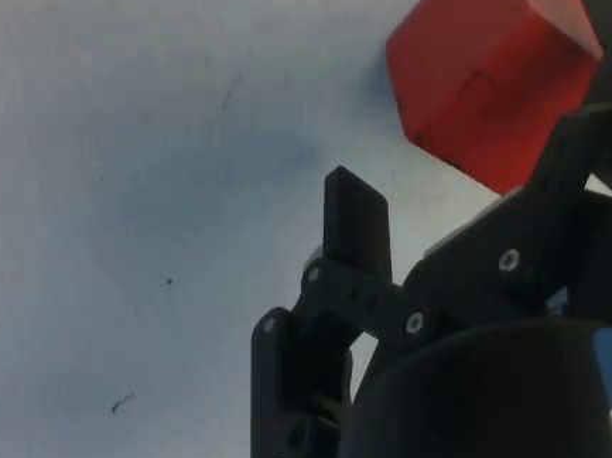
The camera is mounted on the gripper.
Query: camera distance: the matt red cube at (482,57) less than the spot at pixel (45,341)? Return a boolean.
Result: True
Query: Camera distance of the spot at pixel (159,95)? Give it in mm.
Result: Approximately 277 mm.
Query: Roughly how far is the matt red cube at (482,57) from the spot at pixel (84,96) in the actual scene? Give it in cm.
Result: Approximately 12.9 cm.
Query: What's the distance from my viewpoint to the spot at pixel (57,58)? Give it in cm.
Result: Approximately 26.6 cm.
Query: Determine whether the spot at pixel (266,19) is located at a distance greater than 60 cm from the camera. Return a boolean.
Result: False
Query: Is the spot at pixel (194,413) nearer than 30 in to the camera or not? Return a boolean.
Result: True
